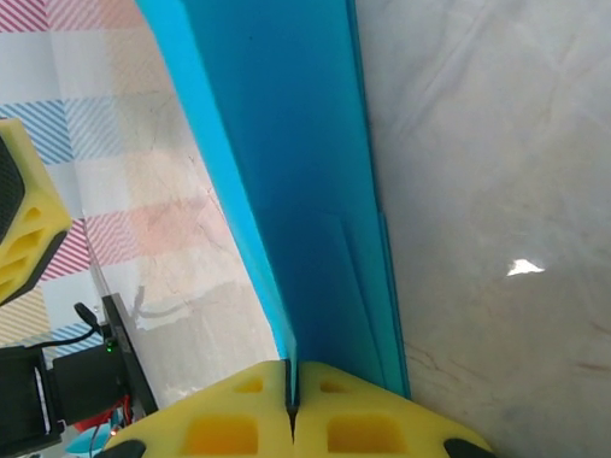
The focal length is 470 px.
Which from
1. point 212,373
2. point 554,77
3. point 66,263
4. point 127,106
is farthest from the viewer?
point 66,263

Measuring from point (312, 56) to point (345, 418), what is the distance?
0.174 ft

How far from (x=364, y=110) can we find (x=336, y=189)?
0.01m

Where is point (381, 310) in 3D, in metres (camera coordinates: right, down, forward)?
(0.012, 0.013, 0.076)

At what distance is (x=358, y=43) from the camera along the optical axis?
6.9 cm

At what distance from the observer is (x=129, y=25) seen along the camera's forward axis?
18.9 centimetres

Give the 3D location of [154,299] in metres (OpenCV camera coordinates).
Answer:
(-0.088, 0.041, 0.274)

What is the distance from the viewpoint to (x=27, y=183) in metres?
0.10

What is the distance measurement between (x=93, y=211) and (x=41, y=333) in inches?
12.78

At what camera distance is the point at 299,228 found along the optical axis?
7.5 cm

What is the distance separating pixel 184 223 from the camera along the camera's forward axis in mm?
178

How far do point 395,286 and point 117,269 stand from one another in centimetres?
37.4

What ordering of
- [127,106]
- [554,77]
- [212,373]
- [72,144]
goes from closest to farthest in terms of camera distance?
[554,77], [212,373], [127,106], [72,144]

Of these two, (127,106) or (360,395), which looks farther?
(127,106)

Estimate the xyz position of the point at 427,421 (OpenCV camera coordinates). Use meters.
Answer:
(0.017, 0.027, 0.068)

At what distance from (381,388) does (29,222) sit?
8.8 centimetres

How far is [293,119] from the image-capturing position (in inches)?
2.72

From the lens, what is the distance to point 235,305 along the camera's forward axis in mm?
146

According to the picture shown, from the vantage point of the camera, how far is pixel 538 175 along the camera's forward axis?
50mm

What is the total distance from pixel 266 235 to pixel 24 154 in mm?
61

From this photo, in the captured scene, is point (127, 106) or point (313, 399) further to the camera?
point (127, 106)

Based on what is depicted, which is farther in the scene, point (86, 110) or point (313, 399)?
point (86, 110)

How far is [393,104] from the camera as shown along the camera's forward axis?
0.07m
